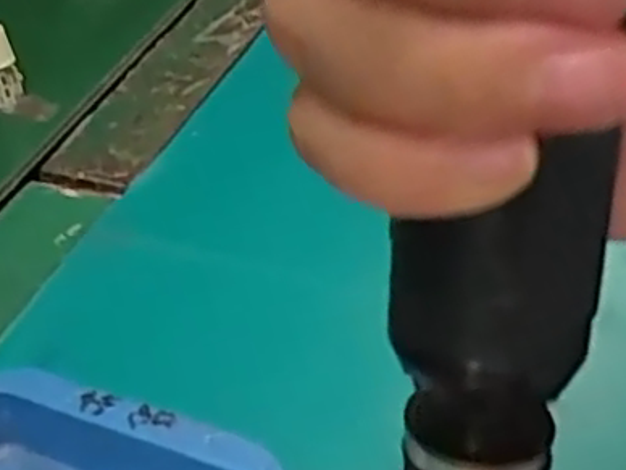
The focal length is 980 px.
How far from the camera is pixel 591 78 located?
117mm

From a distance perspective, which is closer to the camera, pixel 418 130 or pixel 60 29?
pixel 418 130

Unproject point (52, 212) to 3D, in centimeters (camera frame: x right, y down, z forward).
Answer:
(-11.3, -1.0, 42.4)

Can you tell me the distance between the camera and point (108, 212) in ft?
1.37

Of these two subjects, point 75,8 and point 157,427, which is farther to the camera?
point 75,8

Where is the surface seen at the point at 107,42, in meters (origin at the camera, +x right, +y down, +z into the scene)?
(-0.135, -0.126, 0.635)

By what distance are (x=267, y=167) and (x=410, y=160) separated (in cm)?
30.0

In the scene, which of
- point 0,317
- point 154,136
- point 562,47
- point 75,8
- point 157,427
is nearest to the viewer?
point 562,47

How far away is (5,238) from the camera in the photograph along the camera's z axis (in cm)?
41.4

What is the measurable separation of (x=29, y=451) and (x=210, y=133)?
175 millimetres

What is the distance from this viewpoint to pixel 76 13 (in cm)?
62.1

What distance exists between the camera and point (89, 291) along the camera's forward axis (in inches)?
15.35

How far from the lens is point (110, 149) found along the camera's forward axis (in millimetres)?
455

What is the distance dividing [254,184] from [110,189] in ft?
0.21

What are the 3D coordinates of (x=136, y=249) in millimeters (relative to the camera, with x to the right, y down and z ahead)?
(-72, 6, 400)

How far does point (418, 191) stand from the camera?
13.2 centimetres

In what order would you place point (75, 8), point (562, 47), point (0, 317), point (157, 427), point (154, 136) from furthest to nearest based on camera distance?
1. point (75, 8)
2. point (154, 136)
3. point (0, 317)
4. point (157, 427)
5. point (562, 47)

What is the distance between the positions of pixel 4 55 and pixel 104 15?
0.15 meters

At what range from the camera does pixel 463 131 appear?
0.411 ft

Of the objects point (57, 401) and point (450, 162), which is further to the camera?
point (57, 401)

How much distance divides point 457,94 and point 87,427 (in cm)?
22.3

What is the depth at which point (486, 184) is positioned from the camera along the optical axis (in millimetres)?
129
